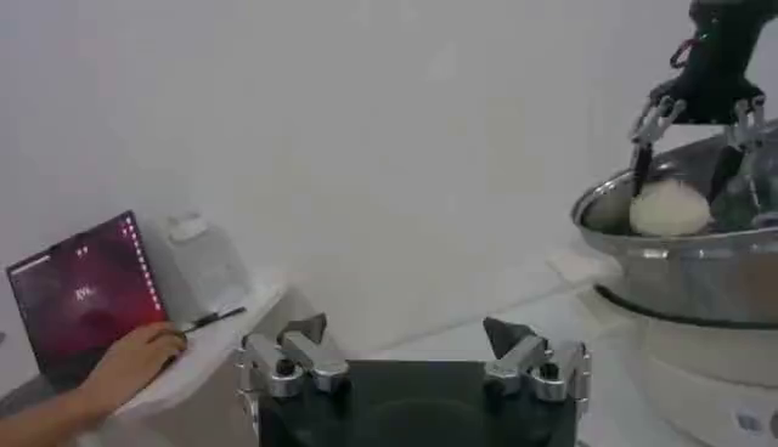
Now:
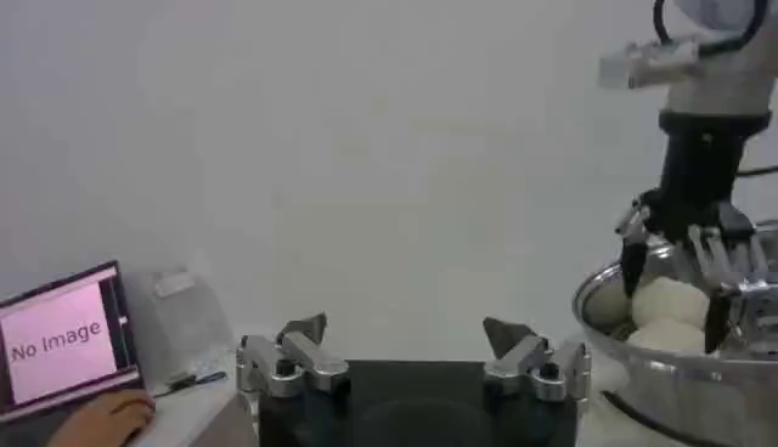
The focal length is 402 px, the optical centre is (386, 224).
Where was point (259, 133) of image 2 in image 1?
[257, 73]
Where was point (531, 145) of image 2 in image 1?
[532, 67]
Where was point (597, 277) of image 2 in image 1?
[597, 189]
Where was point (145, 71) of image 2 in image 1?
[135, 15]
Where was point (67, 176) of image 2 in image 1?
[72, 131]
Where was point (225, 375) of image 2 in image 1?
[244, 310]
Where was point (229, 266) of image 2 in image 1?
[239, 210]
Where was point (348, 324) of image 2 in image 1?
[358, 259]
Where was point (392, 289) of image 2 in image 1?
[398, 223]
